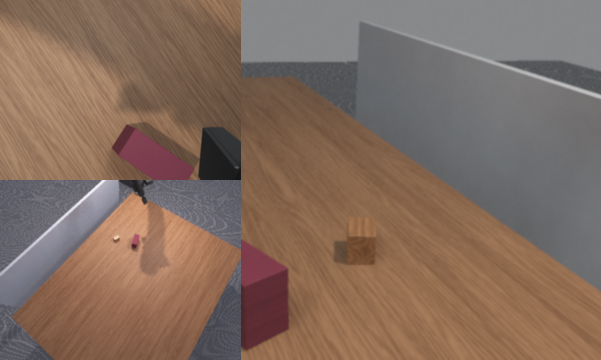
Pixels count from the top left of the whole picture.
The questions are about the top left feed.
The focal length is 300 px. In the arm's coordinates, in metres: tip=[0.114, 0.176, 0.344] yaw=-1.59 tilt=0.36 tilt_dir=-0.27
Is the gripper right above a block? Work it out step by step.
Block: at (150, 156)
Where the gripper would land: (66, 111)
Offset right in the picture ~ 0.105 m
Offset up in the picture ~ -0.053 m
Picture right, in the arm's axes = (cos(yaw), sin(yaw)) = (cos(-1.59), sin(-1.59)) = (-0.019, -1.000)
Picture up, in the arm's axes = (-sin(yaw), cos(yaw)) = (1.000, -0.019)
Move = offset right * picture right + offset up * picture up = 0.105 * (-0.019, -1.000) + (-0.053) * (1.000, -0.019) = (-0.055, -0.104) m
Target = tip + move = (0.114, 0.176) + (-0.055, -0.104) = (0.059, 0.072) m
Length of the move = sqrt((-0.055)**2 + (-0.104)**2) = 0.118 m
Lined up (within 0.02 m)? 0.118 >= 0.02, so no
